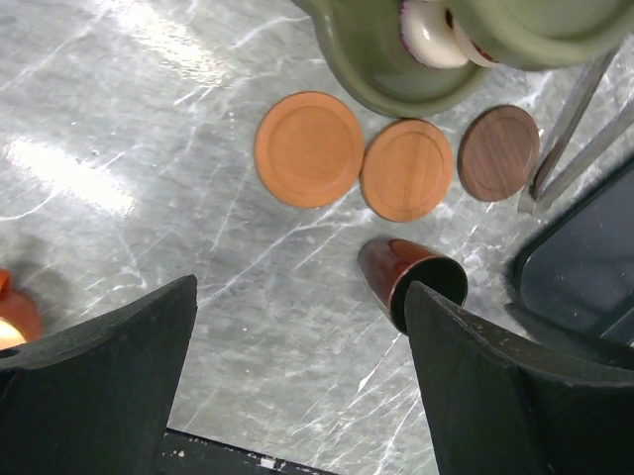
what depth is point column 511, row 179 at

37.7 centimeters

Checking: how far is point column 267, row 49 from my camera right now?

27.9 centimeters

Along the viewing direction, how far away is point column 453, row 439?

9.6 centimeters

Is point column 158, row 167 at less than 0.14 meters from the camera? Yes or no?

no

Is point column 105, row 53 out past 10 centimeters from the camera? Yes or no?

yes

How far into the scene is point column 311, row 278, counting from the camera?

34.9 centimeters

